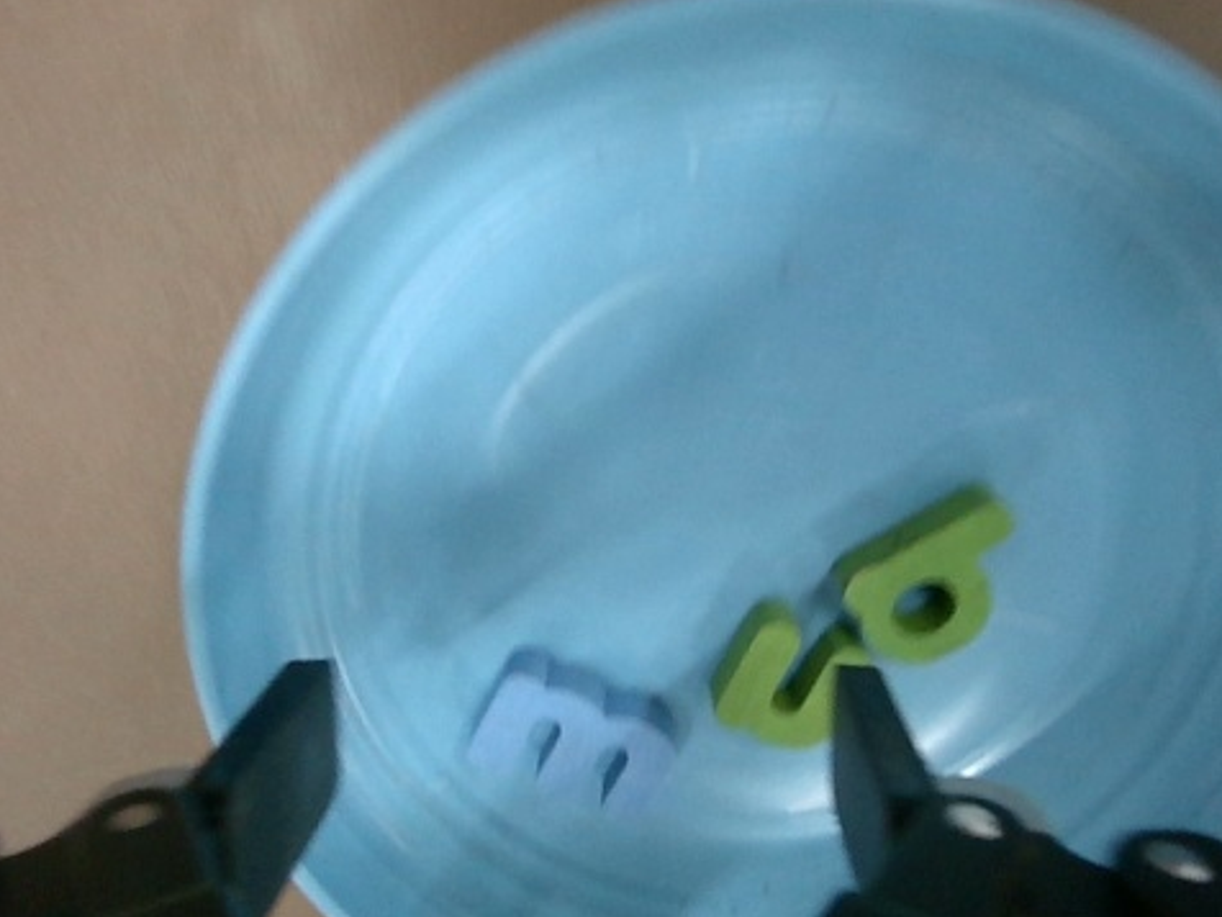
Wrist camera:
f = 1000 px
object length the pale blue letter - 0.037 m
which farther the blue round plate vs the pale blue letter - the pale blue letter
